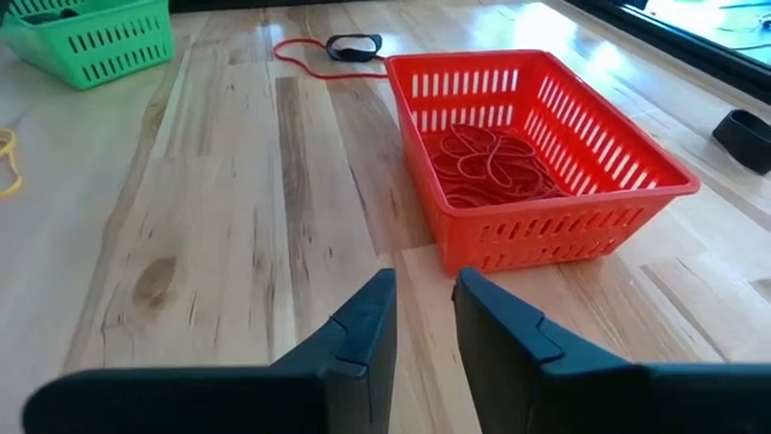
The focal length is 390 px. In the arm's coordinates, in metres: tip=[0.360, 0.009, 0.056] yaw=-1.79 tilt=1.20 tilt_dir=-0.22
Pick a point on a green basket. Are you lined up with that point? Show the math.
Green basket: at (103, 44)
Spot straight below the gripper: (420, 392)
Offset right in the image ≈ -0.254 m
Offset up in the image ≈ 0.267 m
Image right, in the arm's axes = (cos(yaw), sin(yaw)) = (cos(-1.79), sin(-1.79)) = (-0.217, -0.976)
Image up, in the arm's axes = (-sin(yaw), cos(yaw)) = (0.976, -0.217)
Move = offset right × image right + offset up × image up = -0.254 × (-0.217, -0.976) + 0.267 × (0.976, -0.217) = (0.316, 0.190) m
Goal = tip + move = (0.360, 0.009) + (0.316, 0.190) = (0.676, 0.199) m
Length of the move = √(0.316² + 0.190²) = 0.369 m
Lined up (within 0.02 m)? 0.369 ≥ 0.02, so no
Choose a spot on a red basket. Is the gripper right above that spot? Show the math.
Red basket: at (512, 91)
Spot straight below the gripper: (420, 392)
Offset right in the image ≈ 0.071 m
Offset up in the image ≈ 0.194 m
Image right, in the arm's axes = (cos(yaw), sin(yaw)) = (cos(-1.79), sin(-1.79)) = (-0.217, -0.976)
Image up, in the arm's axes = (-sin(yaw), cos(yaw)) = (0.976, -0.217)
Move = offset right × image right + offset up × image up = 0.071 × (-0.217, -0.976) + 0.194 × (0.976, -0.217) = (0.174, -0.111) m
Goal = tip + move = (0.360, 0.009) + (0.174, -0.111) = (0.534, -0.102) m
Length of the move = √(0.174² + (-0.111)²) = 0.206 m
Lined up (within 0.02 m)? 0.206 ≥ 0.02, so no
